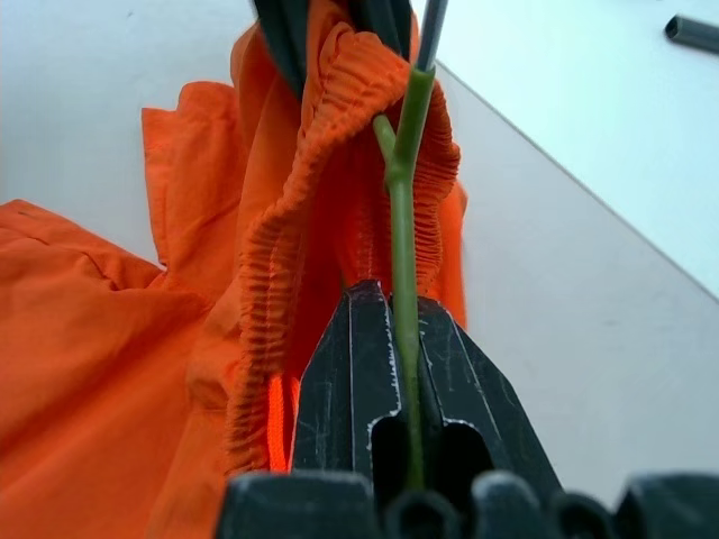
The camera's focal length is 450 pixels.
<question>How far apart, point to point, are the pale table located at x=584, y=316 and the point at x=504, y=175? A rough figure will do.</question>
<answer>Approximately 11 centimetres.</answer>
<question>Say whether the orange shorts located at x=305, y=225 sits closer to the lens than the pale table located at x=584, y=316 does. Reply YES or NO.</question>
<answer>YES</answer>
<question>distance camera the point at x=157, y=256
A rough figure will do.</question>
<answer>The camera is 22 centimetres from the point at x=157, y=256.</answer>
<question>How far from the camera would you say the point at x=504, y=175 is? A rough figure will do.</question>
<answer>Estimated at 31 centimetres.</answer>
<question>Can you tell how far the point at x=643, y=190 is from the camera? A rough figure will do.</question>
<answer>The point at x=643, y=190 sits about 34 centimetres away.</answer>
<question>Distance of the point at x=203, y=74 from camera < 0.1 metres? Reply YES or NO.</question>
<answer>NO</answer>
